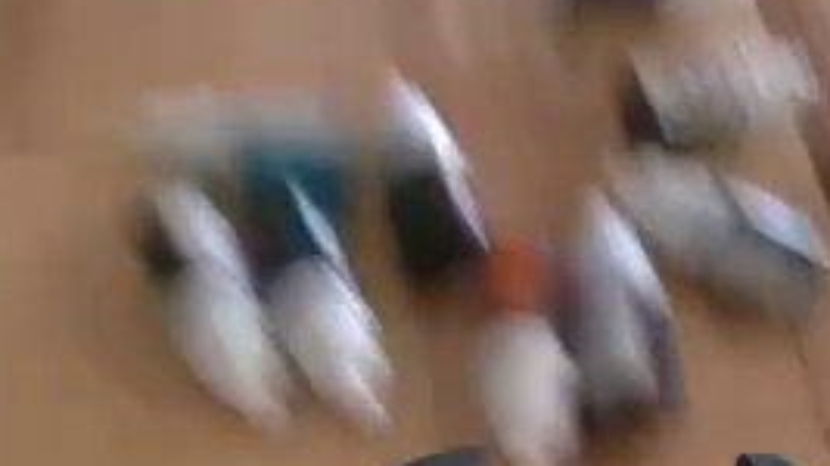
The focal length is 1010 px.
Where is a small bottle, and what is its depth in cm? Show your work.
Pixel: (430, 197)
Opposite edges: (386, 189), (467, 169)
Size in the image = √((467 − 386)² + (189 − 169)²) = 83 px
Actual size ≈ 1.9 cm
Depth = focal length × actual size ÷ size in the image = 1010 × 1.9 ÷ 83 = 23.1 cm
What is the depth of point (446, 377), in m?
0.210
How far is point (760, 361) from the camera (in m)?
0.217
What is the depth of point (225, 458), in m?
0.197
